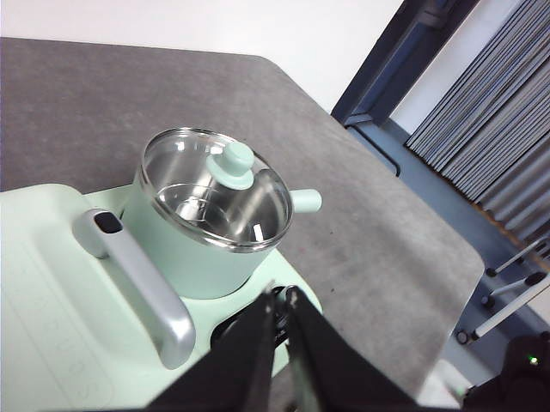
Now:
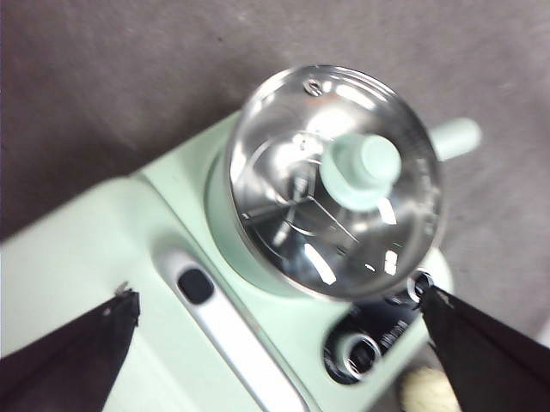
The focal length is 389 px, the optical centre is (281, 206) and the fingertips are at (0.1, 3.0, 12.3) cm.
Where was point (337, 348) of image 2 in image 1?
[222, 333]
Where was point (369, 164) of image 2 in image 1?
[235, 150]
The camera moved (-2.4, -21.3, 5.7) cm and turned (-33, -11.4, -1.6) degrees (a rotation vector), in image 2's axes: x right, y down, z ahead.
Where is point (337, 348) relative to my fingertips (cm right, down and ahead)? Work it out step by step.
Same point in image 1: (222, 333)
Lens distortion: small
Corrected for the turn = (222, 333) rotated by (33, 11.4, 1.6) degrees = (302, 101)
Disparity in y = 101 − 348 = -247 px
Pixels from centre = 101 − 206 = -105 px
Depth = (focal length × move down − pixels from centre × move ahead) / disparity = (389 × (-21.3) − (-105) × 5.7) / (-247) = (-8285.7 − (-598.5)) / (-247) = -7687.2 / (-247) = 31.1 cm
Right of the camera = (x − centre x) × depth / focal length = (337 − 281) × 31.1 / 389 = 4.5 cm
Down from the camera = (y − centre y) × depth / focal length = (348 − 206) × 31.1 / 389 = 11.4 cm
From the fingertips = (right, down, depth) − fingertips = (4.5, 11.4, 31.1) − (0.1, 3.0, 12.3) = (4.4, 8.4, 18.8) cm
If I closed now, would that point be between the fingertips? no
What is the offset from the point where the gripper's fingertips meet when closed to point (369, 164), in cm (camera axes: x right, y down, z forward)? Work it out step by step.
Same point in image 1: (235, 150)
Lens distortion: small
Corrected for the turn = (235, 150) rotated by (33, 11.4, 1.6) degrees = (319, -135)
Disparity in y = -135 − 164 = -299 px
Pixels from centre = -135 − 206 = -341 px
Depth = (focal length × move down − pixels from centre × move ahead) / disparity = (389 × (-21.3) − (-341) × 5.7) / (-299) = (-8285.7 − (-1943.7)) / (-299) = -6342 / (-299) = 21.2 cm
Right of the camera = (x − centre x) × depth / focal length = (369 − 281) × 21.2 / 389 = 4.8 cm
Down from the camera = (y − centre y) × depth / focal length = (164 − 206) × 21.2 / 389 = -2.3 cm
From the fingertips = (right, down, depth) − fingertips = (4.8, -2.3, 21.2) − (0.1, 3.0, 12.3) = (4.7, -5.3, 8.9) cm
If I closed now, would that point be between the fingertips? no
